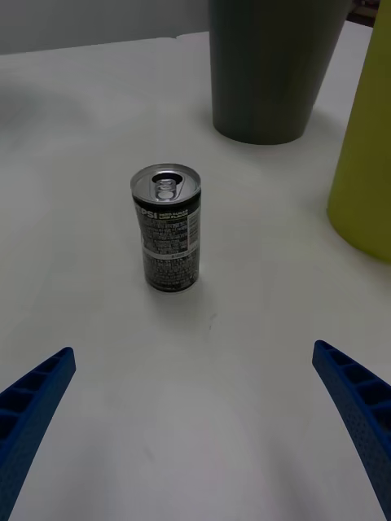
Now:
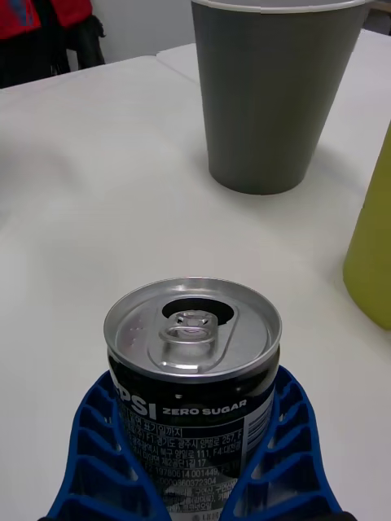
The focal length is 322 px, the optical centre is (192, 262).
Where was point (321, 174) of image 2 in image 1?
[318, 133]
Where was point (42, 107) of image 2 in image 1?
[64, 70]
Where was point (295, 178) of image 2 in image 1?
[291, 131]
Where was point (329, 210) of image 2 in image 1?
[321, 160]
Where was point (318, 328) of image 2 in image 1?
[298, 244]
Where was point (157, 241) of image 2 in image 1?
hidden
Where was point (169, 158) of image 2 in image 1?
[177, 114]
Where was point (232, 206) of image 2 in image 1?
[230, 152]
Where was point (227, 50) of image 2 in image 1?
out of view
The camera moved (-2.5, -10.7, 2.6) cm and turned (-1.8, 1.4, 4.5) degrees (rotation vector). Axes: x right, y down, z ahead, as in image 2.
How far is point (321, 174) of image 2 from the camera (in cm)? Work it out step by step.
Match in image 1: (318, 133)
Lens distortion: small
Corrected for the turn = (318, 133) rotated by (1.8, -1.4, -4.5) degrees = (300, 113)
Parallax in y = 113 - 174 = -61 px
Pixels from centre = 113 - 262 = -149 px
Depth = (focal length × move down - pixels from centre × move ahead) / parallax = (322 × (-10.7) - (-149) × 2.6) / (-61) = (-3445.4 - (-387.4)) / (-61) = -3058 / (-61) = 50.1 cm
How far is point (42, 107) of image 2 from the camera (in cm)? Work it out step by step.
Match in image 1: (64, 70)
Lens distortion: too large to triangulate
Depth by eye ≈ 68.4 cm
